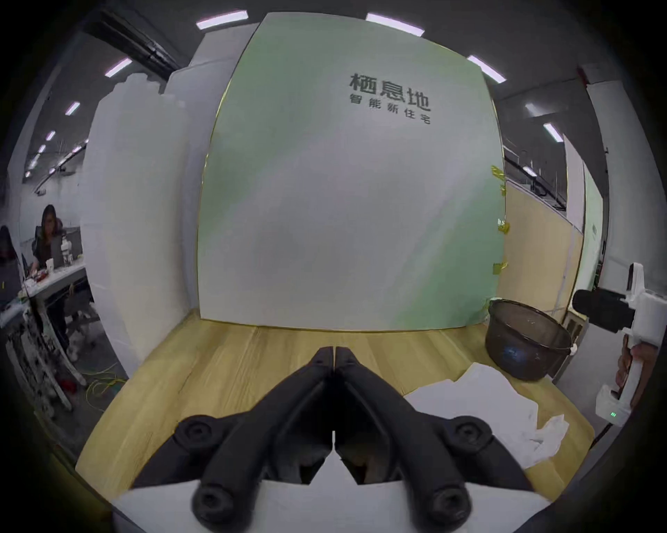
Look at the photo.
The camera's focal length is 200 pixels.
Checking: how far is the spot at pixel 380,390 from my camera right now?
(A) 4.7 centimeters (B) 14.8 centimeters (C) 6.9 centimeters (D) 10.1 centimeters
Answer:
C
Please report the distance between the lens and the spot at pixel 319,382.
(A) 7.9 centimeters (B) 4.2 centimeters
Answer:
A
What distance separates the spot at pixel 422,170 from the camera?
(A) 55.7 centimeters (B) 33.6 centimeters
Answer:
A
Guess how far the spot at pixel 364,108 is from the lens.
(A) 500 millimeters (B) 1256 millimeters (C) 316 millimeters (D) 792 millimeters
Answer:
A
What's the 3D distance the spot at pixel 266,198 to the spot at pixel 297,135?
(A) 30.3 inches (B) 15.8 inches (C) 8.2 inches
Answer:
C
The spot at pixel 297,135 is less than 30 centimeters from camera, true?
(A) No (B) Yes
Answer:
A
